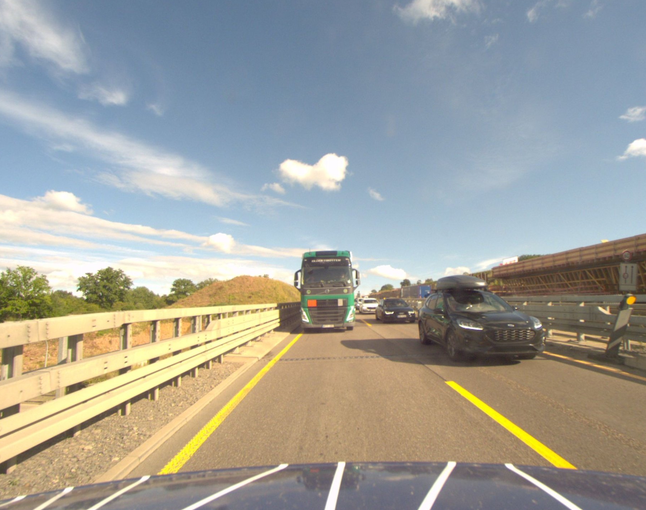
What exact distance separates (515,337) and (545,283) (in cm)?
3744

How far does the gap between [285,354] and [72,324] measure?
64952 mm

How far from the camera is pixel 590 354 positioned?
23.9ft

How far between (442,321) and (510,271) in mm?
38776

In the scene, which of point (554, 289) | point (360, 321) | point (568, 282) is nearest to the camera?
point (360, 321)

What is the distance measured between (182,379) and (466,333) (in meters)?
5.51

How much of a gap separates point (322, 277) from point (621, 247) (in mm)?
25050

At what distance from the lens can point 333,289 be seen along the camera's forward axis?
46.2ft

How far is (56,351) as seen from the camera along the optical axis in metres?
3.12

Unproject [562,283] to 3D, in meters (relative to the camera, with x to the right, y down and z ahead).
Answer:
(26.17, 3.09, 33.91)

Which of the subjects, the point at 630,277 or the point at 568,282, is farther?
the point at 568,282

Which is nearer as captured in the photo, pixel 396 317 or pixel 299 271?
pixel 299 271

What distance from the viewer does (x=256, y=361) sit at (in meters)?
8.11

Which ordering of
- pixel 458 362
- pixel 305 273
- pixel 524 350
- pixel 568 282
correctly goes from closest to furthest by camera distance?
1. pixel 524 350
2. pixel 458 362
3. pixel 305 273
4. pixel 568 282

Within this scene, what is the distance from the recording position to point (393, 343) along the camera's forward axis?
35.7 ft

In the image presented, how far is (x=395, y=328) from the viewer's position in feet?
53.0

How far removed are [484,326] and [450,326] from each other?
0.75 m

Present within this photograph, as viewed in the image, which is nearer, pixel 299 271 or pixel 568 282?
pixel 299 271

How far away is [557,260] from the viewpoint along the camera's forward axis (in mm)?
31775

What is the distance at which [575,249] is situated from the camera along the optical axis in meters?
29.6

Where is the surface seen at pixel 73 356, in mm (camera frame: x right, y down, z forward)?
(-2610, 1078, 3477)

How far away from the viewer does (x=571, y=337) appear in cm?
991

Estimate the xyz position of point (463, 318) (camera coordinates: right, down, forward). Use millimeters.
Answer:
(3375, 1519, 7489)
